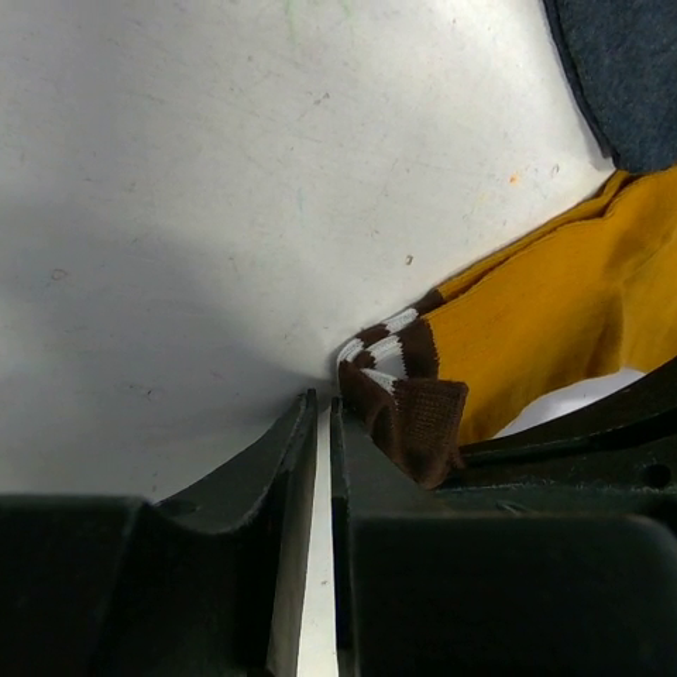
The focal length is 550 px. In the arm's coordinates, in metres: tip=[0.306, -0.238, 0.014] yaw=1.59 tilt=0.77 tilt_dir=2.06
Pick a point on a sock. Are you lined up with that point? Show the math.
Sock: at (621, 281)
Going straight down, the gripper lands at: (311, 398)
Gap right in the image ~ 0.150 m
Gap up in the image ~ -0.005 m (measured in the arm's xy plane; from this camera angle, the point appears above the landing spot)
Image right, in the arm's axes = (cos(yaw), sin(yaw)) = (cos(1.59), sin(1.59)) = (-0.019, 1.000)
Image up, in the arm's axes = (-sin(yaw), cos(yaw)) = (-1.000, -0.019)
Move = gap right * image right + gap up * image up = 0.150 * (-0.019, 1.000) + (-0.005) * (-1.000, -0.019) = (0.002, 0.150) m
Goal = tip + move = (0.306, -0.238) + (0.002, 0.150) = (0.308, -0.088) m
Distance to move = sqrt(0.002**2 + 0.150**2) = 0.150 m
Lined up (within 0.02 m)? 0.150 >= 0.02, so no
